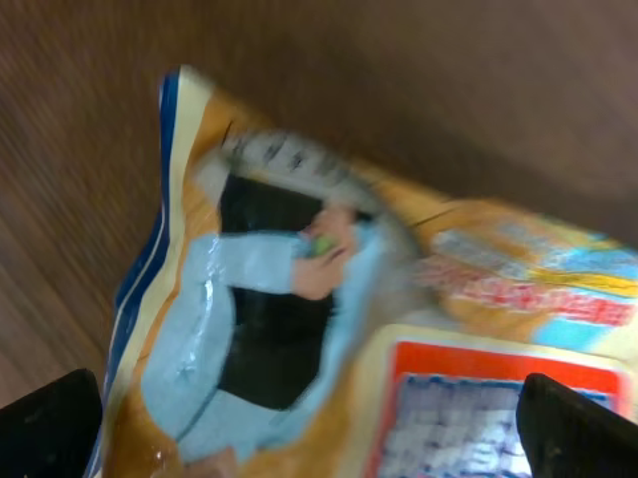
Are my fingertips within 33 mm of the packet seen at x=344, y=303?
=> yes
